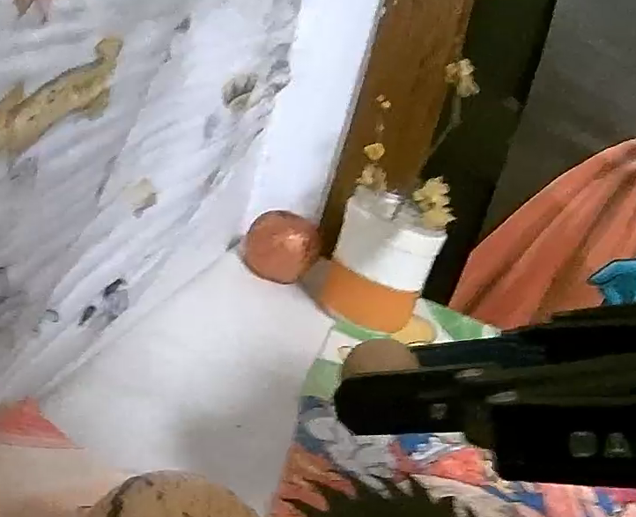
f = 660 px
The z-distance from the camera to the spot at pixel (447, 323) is 60 centimetres.
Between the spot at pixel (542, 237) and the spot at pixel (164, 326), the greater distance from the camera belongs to the spot at pixel (542, 237).
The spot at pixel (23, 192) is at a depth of 18 centimetres.
